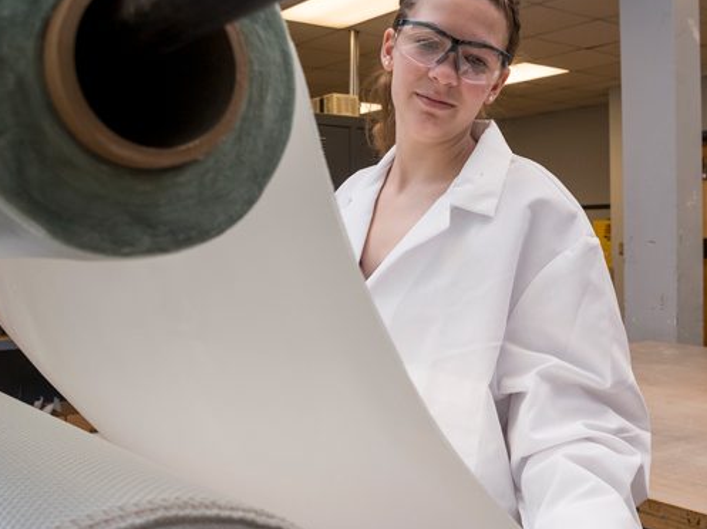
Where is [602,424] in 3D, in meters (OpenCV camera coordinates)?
(0.34, 0.22, 1.12)

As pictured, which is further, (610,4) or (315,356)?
(610,4)

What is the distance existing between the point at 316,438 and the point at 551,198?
2.75 ft

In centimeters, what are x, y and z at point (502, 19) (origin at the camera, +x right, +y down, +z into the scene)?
(24, -40, 134)

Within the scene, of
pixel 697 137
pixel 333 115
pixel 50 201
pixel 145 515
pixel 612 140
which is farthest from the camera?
pixel 612 140

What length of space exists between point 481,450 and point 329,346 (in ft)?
2.49

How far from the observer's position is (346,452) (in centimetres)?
47

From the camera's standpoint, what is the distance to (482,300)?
117 centimetres

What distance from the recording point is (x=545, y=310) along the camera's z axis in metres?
1.17

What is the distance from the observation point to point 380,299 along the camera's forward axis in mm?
1274

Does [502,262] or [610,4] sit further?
[610,4]

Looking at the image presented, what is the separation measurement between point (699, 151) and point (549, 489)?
4.22 m

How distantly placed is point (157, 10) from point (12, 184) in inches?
2.6

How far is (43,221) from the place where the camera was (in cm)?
23

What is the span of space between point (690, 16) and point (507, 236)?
4098mm

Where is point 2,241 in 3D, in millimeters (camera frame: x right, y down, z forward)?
(-111, -7, 253)

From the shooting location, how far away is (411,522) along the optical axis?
1.63 feet

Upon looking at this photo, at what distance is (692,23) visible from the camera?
467 centimetres

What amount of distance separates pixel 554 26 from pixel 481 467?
5.40 meters

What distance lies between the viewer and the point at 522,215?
120 cm

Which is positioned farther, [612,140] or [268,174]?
[612,140]

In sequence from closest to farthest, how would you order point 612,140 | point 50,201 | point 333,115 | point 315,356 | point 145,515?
point 50,201, point 145,515, point 315,356, point 333,115, point 612,140

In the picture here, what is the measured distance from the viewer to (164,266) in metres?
0.43
